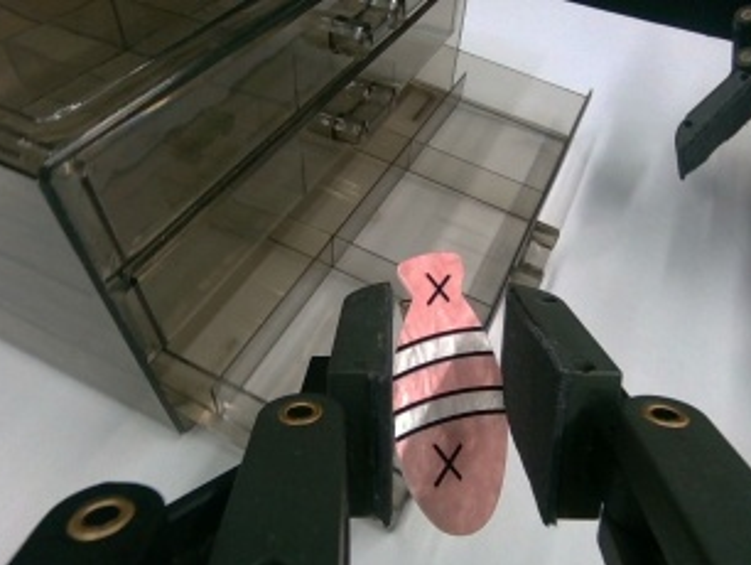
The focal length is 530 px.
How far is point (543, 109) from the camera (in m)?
0.28
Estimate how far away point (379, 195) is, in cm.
23.9
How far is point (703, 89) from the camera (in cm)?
33.3
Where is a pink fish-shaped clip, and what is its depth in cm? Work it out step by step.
Position in the image: (447, 391)
Opposite edges: (437, 253), (459, 535)
Span in the image = sqrt((459 - 437)^2 + (535 - 253)^2) = 283 px
Actual span: about 5.3 cm
Depth = focal length * actual span / span in the image = 530 * 5.3 / 283 = 9.9 cm
